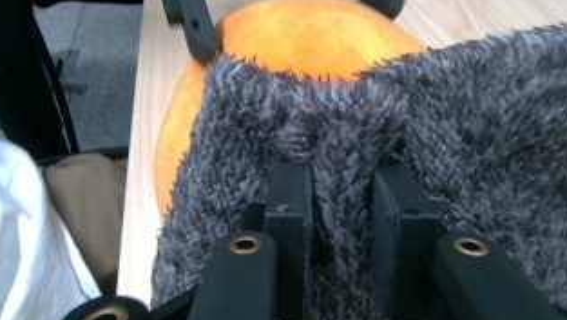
In this photo, of the spot at pixel (71, 176) and the spot at pixel (370, 252), the more distant one is the spot at pixel (71, 176).
Looking through the camera, the spot at pixel (160, 84) is about 27.6cm away.
The estimated depth of the spot at pixel (129, 37) from the camera is 143.0cm.
The spot at pixel (450, 0) appears at a camera distance of 32.5cm.
The distance from the spot at pixel (160, 84) to the spot at pixel (450, 0) is 24.5cm.
